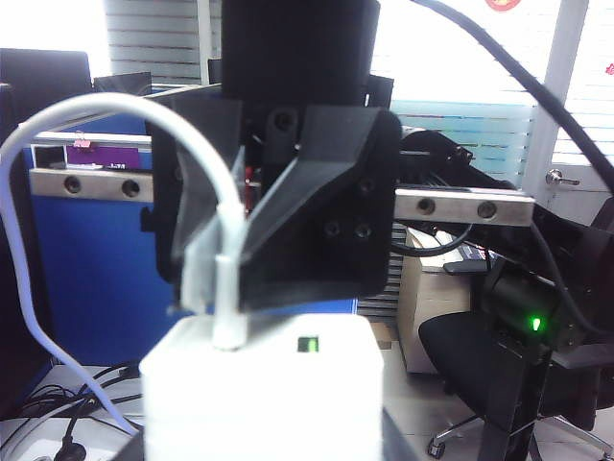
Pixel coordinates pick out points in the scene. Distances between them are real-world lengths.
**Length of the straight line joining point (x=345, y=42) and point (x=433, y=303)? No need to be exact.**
1.8 metres

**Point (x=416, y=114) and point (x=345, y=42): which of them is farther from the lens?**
Point (x=416, y=114)

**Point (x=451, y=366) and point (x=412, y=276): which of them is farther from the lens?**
Point (x=412, y=276)

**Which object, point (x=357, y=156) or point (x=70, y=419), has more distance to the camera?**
Point (x=70, y=419)

